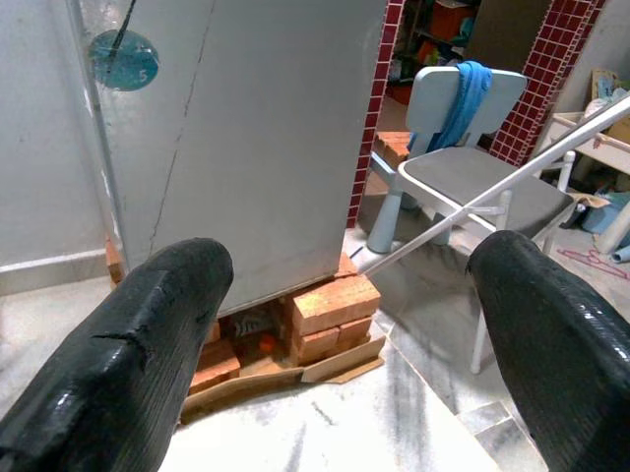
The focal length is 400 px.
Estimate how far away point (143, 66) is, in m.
0.479
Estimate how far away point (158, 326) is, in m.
0.067
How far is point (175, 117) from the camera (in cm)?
53.3
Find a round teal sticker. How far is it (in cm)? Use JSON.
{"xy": [125, 66], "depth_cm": 47.1}
